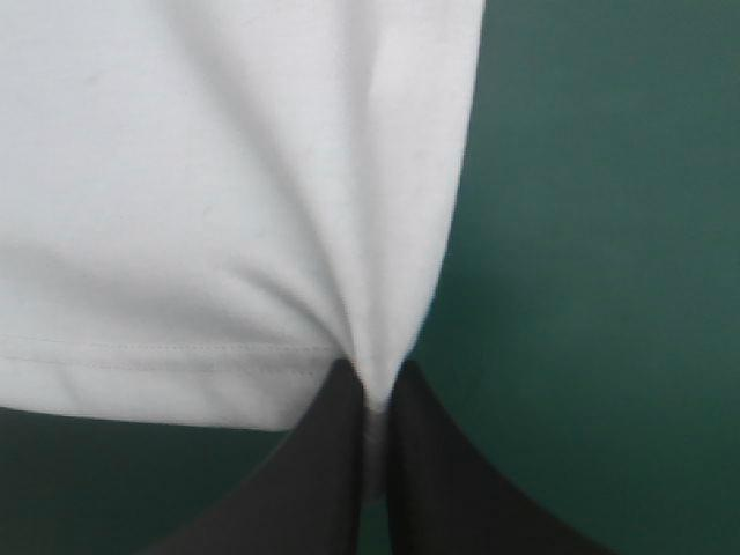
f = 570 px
Prompt: Judging from the image, how far is the spot at pixel column 615, row 401 from the spot at pixel column 504, row 338 (cm)?
Response: about 5.1 centimeters

Prompt: I want to know how far the spot at pixel column 615, row 401 is from the camera. Give it in cm.
Response: about 23.4 centimeters

Prompt: What's the length of the vector from the spot at pixel column 638, row 404 to the spot at pixel column 724, row 416 (cm)?
Response: about 3.3 centimeters

Prompt: camera to the spot at pixel column 637, row 348 distance pls
Give it in cm.
Response: about 23.2 centimeters

Prompt: what depth is the spot at pixel column 665, row 537 at
Give it in cm.
Response: about 23.5 centimeters

Prompt: At what distance from the camera does the spot at pixel column 724, row 416 appear (cm)?
Response: about 23.0 centimeters

Prompt: how far away is the spot at pixel column 638, row 404 from the camera in this shot
Give it in cm.
Response: about 23.3 centimeters

Prompt: I want to know how far the spot at pixel column 504, row 338 is from the camera. Give it in cm.
Response: about 23.8 centimeters

